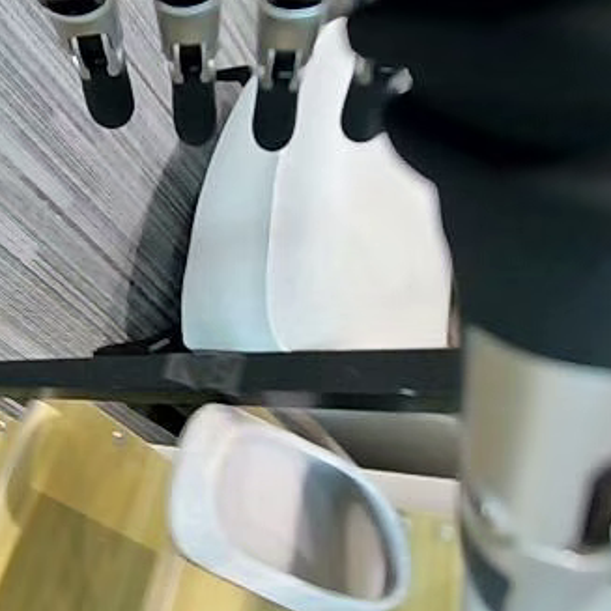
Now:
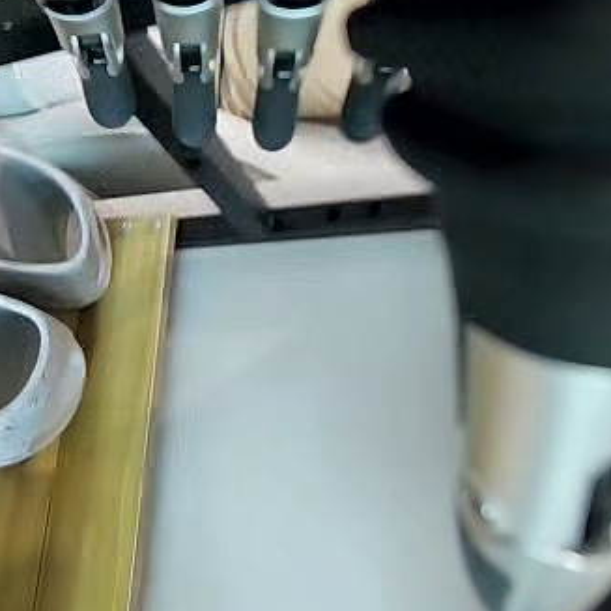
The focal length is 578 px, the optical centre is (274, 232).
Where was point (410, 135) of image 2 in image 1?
on the gripper
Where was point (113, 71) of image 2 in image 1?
on the gripper
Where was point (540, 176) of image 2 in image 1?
on the gripper
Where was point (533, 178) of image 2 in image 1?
on the gripper
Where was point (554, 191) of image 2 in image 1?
on the gripper
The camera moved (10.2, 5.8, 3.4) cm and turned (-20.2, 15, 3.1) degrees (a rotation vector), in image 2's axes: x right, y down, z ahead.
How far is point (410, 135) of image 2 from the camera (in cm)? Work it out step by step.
Same point in image 1: it moves with the camera, so can't triangulate
Depth by eye ≈ 7.3 cm
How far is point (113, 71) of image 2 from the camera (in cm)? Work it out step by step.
Same point in image 1: it moves with the camera, so can't triangulate
Depth by eye ≈ 16.4 cm
